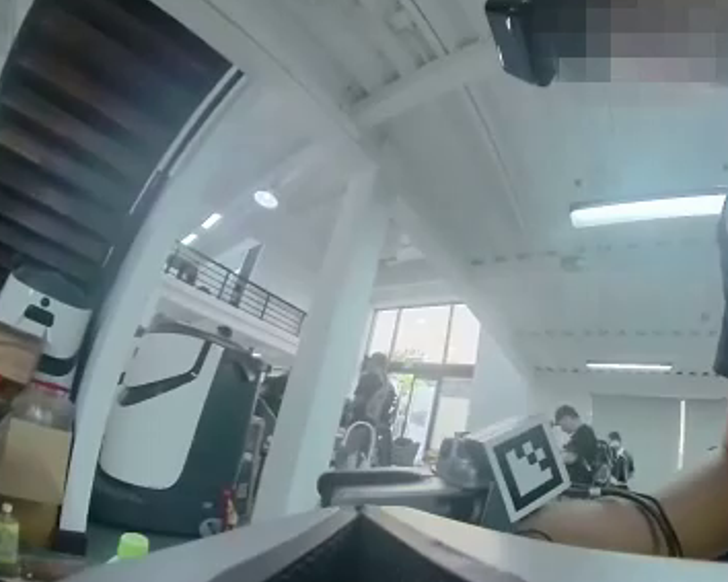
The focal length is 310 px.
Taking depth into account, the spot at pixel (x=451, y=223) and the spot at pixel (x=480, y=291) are 103 cm apart.
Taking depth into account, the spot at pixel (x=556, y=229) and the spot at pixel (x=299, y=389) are 230 cm apart.
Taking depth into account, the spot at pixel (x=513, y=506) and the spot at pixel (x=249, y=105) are 185 cm apart.
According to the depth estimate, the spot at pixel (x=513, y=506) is 17 cm from the camera.
